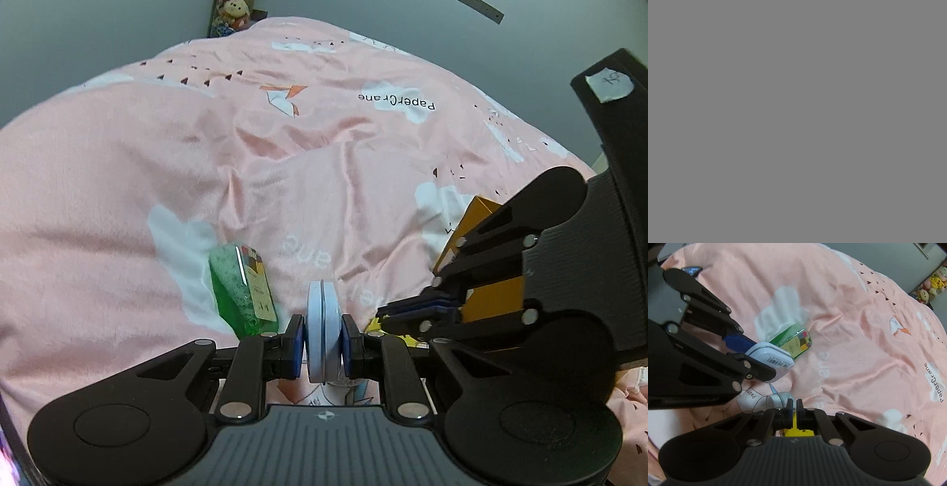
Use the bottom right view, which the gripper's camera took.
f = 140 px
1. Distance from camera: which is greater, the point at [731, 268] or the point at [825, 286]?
The point at [825, 286]
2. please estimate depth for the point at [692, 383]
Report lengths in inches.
Approx. 2.5 inches
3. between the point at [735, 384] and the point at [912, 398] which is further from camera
The point at [912, 398]
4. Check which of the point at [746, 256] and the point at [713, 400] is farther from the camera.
The point at [746, 256]
